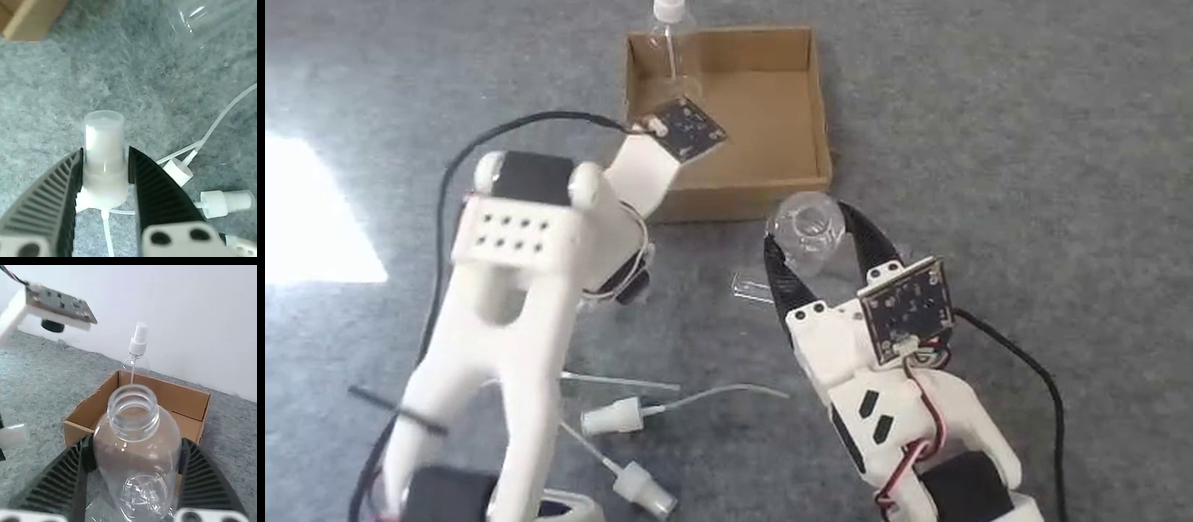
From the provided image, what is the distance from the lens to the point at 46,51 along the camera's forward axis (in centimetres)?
17.9

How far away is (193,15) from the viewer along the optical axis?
0.17 meters

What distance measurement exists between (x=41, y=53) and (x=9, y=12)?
33mm

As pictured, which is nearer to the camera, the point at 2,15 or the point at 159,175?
the point at 159,175

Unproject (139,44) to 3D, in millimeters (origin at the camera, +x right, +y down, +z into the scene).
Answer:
(8, -61, 177)

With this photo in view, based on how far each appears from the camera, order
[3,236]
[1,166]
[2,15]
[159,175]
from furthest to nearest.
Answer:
[1,166] > [2,15] > [159,175] > [3,236]

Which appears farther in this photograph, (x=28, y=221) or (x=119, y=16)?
(x=119, y=16)

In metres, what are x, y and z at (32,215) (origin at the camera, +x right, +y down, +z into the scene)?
(-0.032, 0.029, 0.081)

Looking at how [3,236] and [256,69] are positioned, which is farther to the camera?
[256,69]

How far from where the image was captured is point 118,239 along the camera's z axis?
0.24 metres

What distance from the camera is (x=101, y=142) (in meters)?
0.10

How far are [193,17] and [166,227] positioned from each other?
0.15 m

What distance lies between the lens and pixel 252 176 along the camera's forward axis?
0.707 feet

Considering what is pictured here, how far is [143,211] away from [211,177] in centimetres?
14.9

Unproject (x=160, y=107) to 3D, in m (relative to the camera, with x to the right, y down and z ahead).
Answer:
(0.025, -0.017, 0.194)

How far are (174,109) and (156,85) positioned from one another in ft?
0.08

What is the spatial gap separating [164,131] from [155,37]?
7.3cm

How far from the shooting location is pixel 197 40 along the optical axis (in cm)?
17.6

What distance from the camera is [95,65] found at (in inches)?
7.17

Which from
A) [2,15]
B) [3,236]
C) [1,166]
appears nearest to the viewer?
[3,236]

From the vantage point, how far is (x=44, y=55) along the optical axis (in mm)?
180

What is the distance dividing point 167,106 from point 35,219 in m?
0.14

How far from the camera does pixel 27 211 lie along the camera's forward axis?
0.08m
